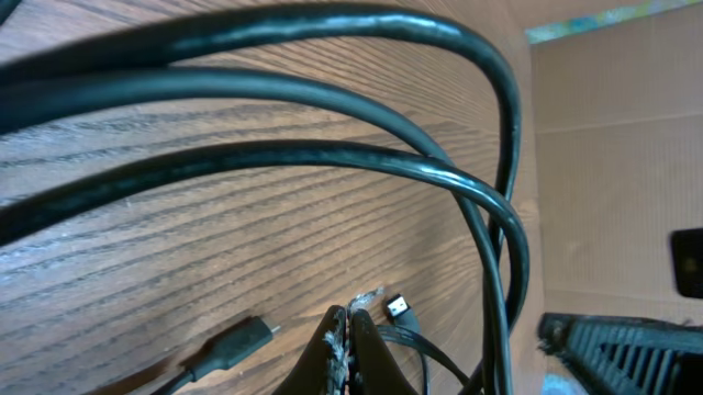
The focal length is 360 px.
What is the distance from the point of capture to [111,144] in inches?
4.36

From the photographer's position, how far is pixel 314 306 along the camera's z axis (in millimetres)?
186

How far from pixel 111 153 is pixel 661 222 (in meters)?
0.944

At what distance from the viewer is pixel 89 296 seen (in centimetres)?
10.4

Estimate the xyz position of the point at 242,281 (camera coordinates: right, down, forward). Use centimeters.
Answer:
(-4.6, 3.5, 14.9)

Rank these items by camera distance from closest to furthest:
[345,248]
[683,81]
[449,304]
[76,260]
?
[76,260] < [345,248] < [449,304] < [683,81]

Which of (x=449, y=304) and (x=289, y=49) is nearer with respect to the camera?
(x=289, y=49)

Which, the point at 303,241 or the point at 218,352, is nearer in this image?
the point at 218,352

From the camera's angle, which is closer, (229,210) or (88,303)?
(88,303)

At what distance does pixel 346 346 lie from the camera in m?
0.077

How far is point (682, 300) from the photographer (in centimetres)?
71.8

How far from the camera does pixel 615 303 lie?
2.567 ft

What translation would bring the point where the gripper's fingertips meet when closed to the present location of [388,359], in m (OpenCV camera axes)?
(0.008, -0.004, -0.030)

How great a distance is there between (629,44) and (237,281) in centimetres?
93.2

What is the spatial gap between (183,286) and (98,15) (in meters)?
0.092

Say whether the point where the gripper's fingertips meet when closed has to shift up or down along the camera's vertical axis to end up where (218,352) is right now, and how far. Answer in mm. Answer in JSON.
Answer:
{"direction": "down", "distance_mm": 25}

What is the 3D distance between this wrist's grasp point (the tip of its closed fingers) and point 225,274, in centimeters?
6.9

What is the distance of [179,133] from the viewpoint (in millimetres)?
129

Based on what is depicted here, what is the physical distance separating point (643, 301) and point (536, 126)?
442mm

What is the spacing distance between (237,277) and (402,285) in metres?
0.151

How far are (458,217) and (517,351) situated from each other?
36.9cm

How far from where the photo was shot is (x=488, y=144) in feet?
1.588

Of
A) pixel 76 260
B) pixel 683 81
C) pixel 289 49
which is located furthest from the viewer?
pixel 683 81

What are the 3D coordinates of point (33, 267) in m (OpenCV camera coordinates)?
(-0.085, 0.018, 0.094)

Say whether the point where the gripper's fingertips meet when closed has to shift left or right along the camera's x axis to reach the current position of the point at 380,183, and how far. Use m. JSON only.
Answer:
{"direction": "right", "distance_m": 0.020}

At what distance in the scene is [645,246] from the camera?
745 millimetres

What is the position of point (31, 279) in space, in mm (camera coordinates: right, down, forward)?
(-85, 22, 94)
